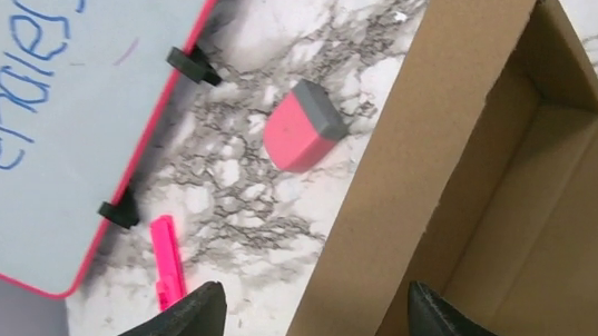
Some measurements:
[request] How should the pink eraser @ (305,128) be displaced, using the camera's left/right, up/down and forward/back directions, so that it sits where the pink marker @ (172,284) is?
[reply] left: 11.7 cm, then down: 10.9 cm, then forward: 9.4 cm
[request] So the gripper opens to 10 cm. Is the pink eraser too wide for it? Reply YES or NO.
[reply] NO
